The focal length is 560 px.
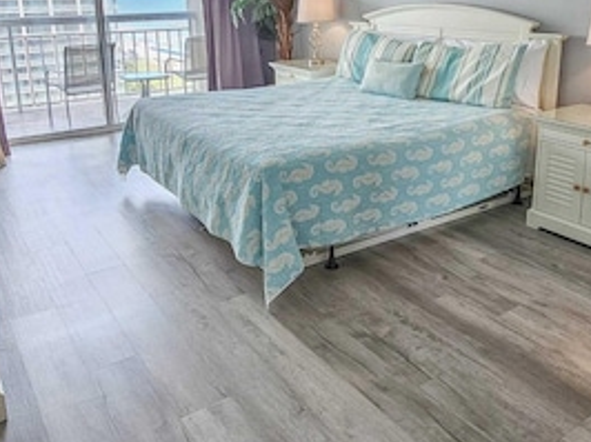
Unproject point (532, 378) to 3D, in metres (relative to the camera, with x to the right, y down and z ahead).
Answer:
(0.83, 0.52, 2.04)

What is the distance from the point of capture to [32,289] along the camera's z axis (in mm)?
2754

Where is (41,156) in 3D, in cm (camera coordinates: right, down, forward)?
(-208, -59, 472)

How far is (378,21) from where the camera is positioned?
424cm

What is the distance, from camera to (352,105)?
3.38 meters

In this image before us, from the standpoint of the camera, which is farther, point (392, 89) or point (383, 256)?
point (392, 89)

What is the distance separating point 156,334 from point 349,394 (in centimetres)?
83

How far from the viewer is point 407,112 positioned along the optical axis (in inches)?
125

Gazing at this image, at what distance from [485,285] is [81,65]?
4055mm

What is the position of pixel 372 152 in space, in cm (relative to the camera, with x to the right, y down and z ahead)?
(37, -35, 259)

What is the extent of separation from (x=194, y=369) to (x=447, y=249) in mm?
1425

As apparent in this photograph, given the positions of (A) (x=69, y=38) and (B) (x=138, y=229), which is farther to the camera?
(A) (x=69, y=38)

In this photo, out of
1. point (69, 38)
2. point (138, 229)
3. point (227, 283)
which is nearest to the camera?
point (227, 283)

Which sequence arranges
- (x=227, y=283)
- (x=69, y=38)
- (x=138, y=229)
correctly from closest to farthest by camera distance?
(x=227, y=283) → (x=138, y=229) → (x=69, y=38)

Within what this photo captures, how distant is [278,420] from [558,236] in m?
1.90

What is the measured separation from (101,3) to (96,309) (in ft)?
11.1

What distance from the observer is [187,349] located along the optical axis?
90.1 inches

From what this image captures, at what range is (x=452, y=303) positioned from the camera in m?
2.49

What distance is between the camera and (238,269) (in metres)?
2.82

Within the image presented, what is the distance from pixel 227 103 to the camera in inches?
137

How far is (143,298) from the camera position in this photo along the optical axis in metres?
2.63

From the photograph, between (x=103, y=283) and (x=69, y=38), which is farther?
(x=69, y=38)

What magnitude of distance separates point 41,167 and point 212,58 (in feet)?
6.37
